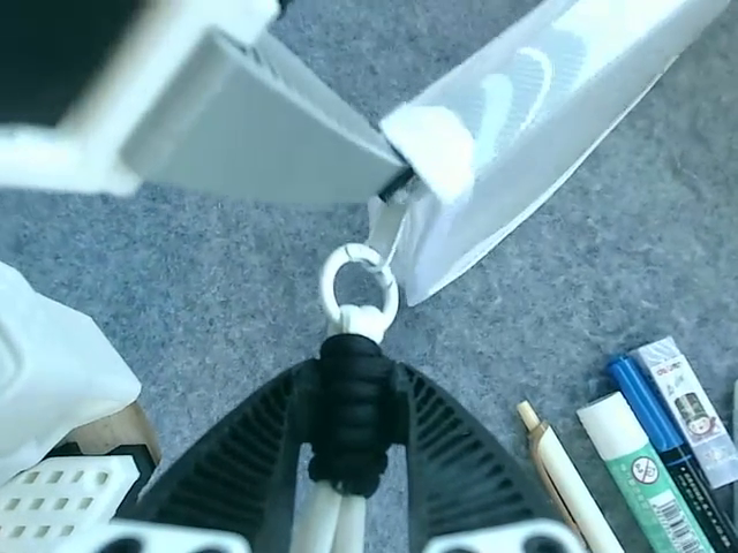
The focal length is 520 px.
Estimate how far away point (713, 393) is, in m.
0.23
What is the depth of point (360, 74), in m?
0.28
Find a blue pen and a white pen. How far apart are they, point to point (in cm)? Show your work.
Blue pen: pixel (652, 415), depth ~ 21.1 cm
White pen: pixel (572, 498), depth ~ 20.6 cm
Difference in the image plane ~ 4.6 cm
Depth difference = 21.1 - 20.6 = 0.5 cm
Straight-line distance = sqrt(difference in the image plane**2 + depth difference**2) = sqrt(4.6**2 + 0.5**2) = 4.6 cm
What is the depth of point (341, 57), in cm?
27.9
